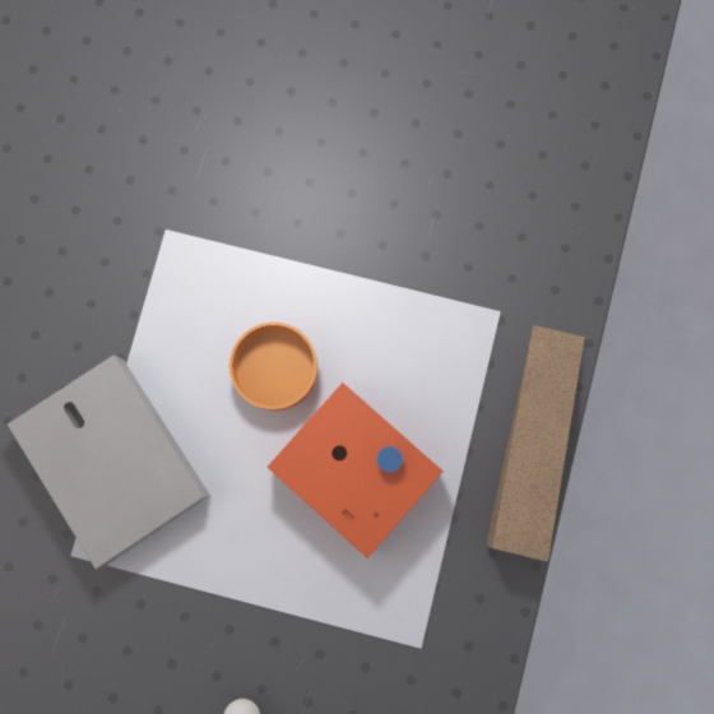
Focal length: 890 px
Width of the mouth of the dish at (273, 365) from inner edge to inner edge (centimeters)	7.3
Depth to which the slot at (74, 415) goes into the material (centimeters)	1.6
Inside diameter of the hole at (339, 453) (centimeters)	1.3
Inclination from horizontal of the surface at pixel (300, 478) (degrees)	0
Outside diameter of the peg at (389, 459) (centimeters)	2.2
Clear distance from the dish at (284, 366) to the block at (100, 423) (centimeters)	7.3
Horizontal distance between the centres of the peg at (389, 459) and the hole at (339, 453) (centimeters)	4.3
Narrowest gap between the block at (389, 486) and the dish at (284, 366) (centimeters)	1.9
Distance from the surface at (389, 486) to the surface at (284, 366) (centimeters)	15.0
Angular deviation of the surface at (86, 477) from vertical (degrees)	90
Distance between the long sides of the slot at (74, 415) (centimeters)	1.0
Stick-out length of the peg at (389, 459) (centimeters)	1.2
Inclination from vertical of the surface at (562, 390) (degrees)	79
